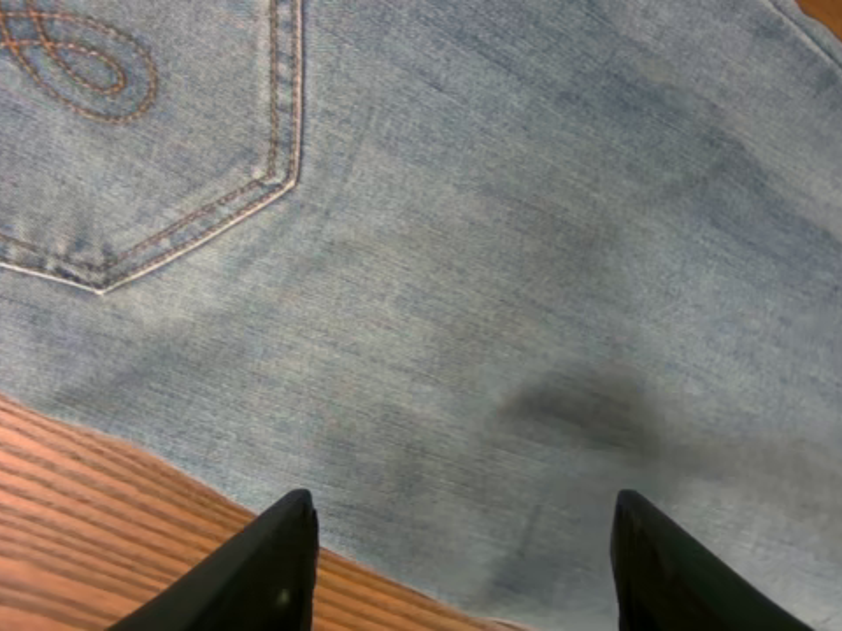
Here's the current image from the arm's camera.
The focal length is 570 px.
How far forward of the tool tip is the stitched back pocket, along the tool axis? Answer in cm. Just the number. 10.3
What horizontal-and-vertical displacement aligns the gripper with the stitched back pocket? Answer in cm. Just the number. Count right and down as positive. [-10.6, -5.4]
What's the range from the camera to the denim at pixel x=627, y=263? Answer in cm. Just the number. 21.6
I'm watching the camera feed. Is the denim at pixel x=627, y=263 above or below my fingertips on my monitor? above
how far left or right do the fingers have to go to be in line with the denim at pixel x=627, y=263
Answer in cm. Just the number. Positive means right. 6.0
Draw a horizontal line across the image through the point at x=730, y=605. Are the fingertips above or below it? above
